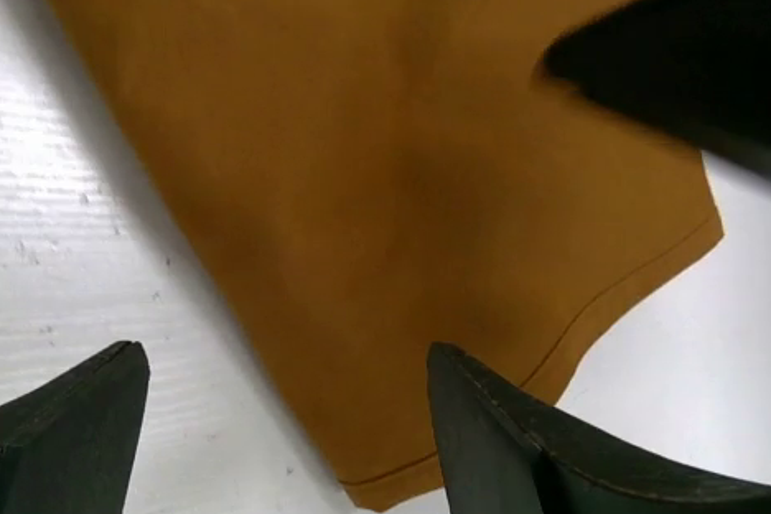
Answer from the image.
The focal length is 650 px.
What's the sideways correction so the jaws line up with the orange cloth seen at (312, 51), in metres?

0.007 metres to the right

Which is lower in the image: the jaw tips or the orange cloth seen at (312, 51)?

the jaw tips

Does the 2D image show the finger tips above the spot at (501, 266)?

no

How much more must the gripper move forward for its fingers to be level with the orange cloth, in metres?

0.120 metres

